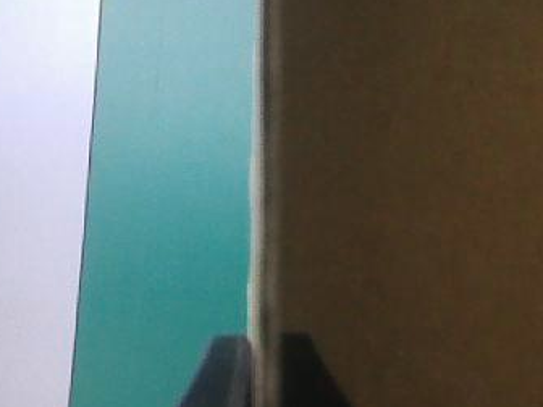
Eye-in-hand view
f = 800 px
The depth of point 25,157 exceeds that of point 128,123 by 141cm.
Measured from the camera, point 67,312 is 179cm away.
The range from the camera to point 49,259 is 183cm.
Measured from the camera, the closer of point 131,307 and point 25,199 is point 131,307.
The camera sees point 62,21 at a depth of 175cm.
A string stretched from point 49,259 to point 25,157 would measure 25cm.
